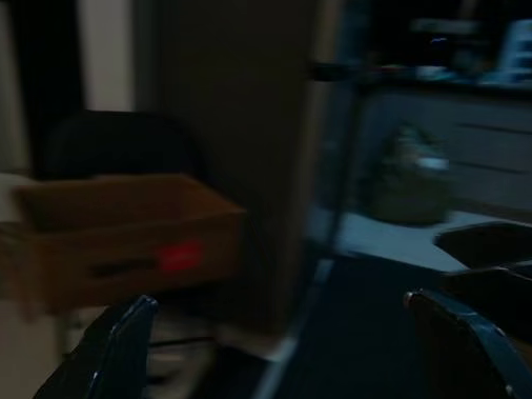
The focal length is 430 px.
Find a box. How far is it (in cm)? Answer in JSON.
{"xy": [110, 239], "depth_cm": 84.1}
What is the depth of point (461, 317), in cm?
8.5
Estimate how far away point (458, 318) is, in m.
0.085
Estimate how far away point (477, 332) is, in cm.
8.0
